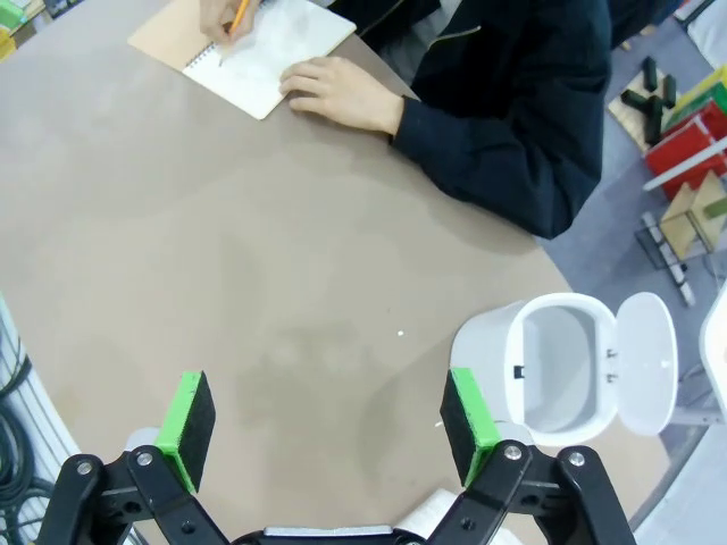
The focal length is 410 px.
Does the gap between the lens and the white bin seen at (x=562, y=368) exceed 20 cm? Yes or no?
Yes

